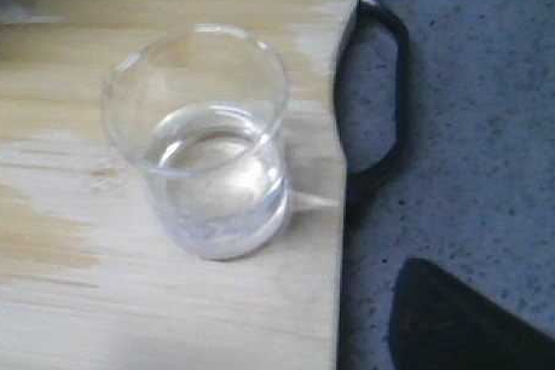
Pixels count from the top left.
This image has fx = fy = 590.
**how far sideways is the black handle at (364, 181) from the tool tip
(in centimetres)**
right 6.0

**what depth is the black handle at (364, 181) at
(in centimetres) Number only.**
20.3

